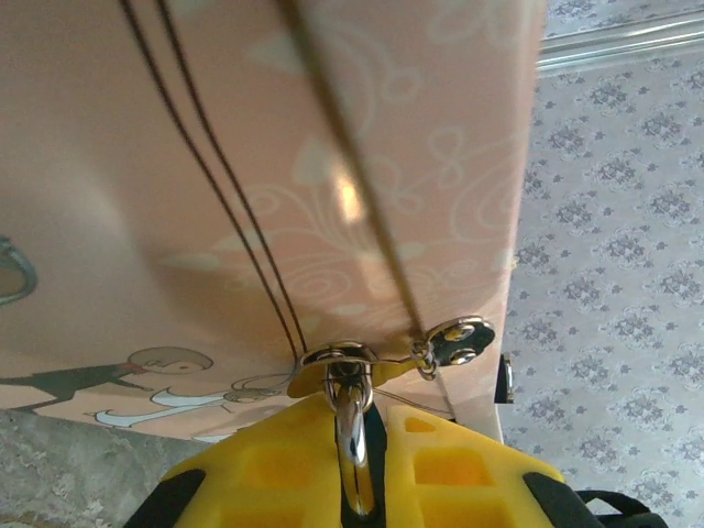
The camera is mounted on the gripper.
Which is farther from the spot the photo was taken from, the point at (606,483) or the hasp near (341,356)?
The farther one is the point at (606,483).

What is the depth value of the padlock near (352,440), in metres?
Looks like 0.066 metres.

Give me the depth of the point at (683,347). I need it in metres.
The point at (683,347) sits about 0.607 metres away.

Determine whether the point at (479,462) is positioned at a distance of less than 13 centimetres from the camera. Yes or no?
yes

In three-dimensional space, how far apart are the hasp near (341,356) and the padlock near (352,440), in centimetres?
Approximately 1.4 centimetres.

